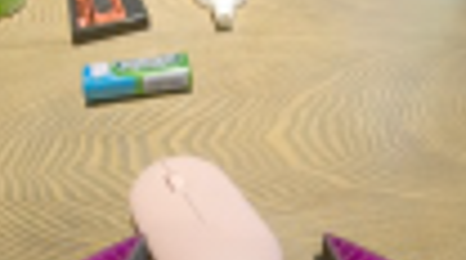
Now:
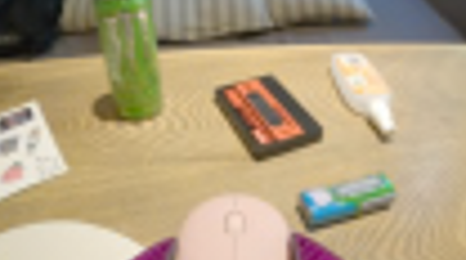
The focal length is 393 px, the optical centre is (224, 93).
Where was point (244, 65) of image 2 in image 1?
out of view
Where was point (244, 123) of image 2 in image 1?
[75, 12]
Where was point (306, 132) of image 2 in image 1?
[130, 18]
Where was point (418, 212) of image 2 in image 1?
[226, 102]
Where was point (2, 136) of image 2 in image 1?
out of view
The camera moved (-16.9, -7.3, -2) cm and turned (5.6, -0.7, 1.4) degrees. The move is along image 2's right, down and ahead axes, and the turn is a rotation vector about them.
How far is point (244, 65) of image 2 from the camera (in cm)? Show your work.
In image 1: out of view, so can't triangulate
Depth by eye ≈ 52.5 cm
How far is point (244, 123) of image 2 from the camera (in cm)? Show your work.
In image 1: (75, 12)
Lens distortion: too large to triangulate
Depth by eye ≈ 40.3 cm
